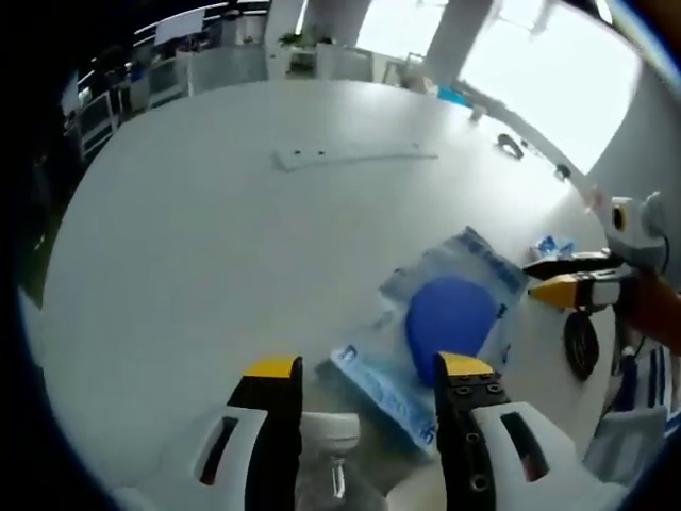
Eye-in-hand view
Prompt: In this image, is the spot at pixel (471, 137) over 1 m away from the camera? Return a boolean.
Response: false

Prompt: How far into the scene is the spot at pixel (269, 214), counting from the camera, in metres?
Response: Maybe 0.206 m.

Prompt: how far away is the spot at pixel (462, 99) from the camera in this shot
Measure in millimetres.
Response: The camera is 1255 mm from the spot at pixel (462, 99).

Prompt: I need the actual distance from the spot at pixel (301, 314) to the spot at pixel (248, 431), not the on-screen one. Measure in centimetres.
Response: I'd say 11.3 cm.

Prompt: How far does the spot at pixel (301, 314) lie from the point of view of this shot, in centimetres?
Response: Depth: 16.0 cm.

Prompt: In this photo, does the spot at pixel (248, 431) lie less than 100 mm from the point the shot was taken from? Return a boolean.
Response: true

